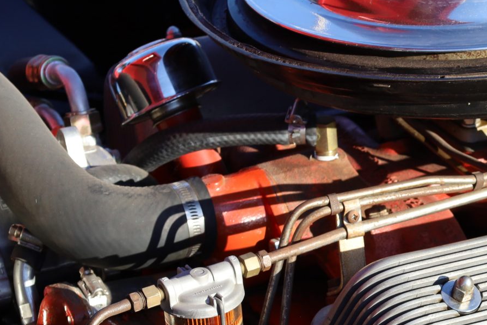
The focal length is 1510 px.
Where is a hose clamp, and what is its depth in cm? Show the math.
Location: (191, 216)
Edges: (184, 182), (197, 253)
Size in the image = √((197 − 184)² + (253 − 182)²) = 72 px
Physical size ≈ 5.7 cm
Depth = focal length × physical size / size in the image = 1510 × 5.7 / 72 = 119.5 cm
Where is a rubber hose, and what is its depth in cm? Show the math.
Location: (211, 137)
Edges: (124, 155), (312, 128)
Size in the image = √((312 − 124)² + (155 − 128)²) = 190 px
Physical size ≈ 15.6 cm
Depth = focal length × physical size / size in the image = 1510 × 15.6 / 190 = 124.0 cm
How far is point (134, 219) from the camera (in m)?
1.172
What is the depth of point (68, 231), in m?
1.153
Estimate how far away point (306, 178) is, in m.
1.252
